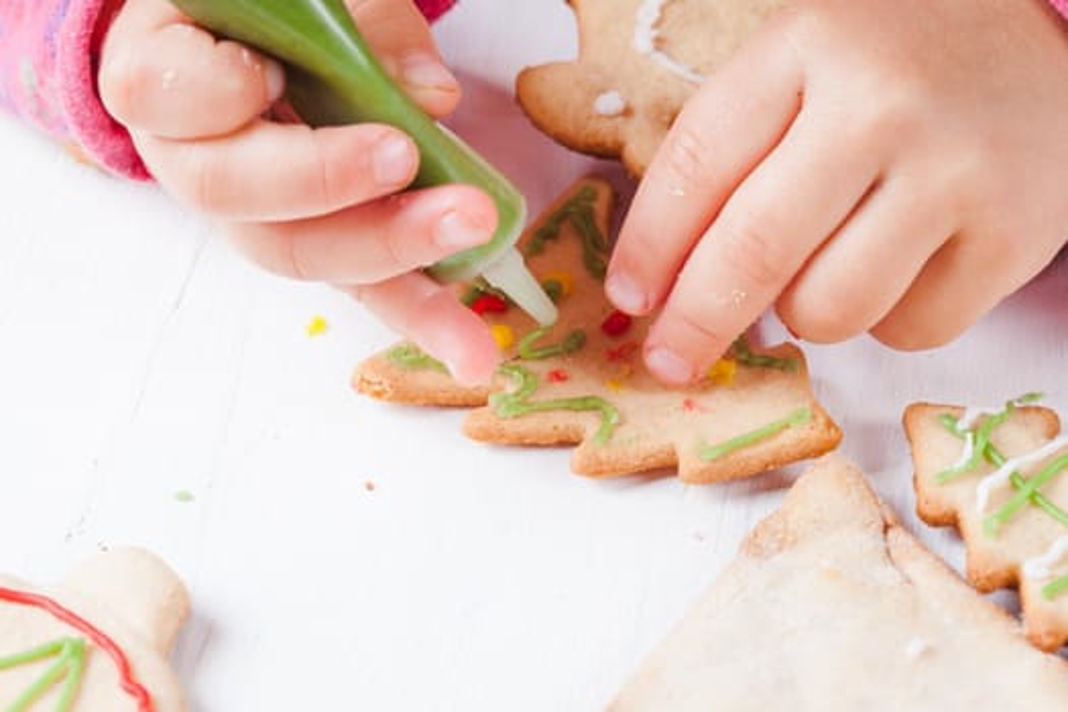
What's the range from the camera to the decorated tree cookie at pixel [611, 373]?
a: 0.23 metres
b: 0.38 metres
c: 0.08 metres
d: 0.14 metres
b
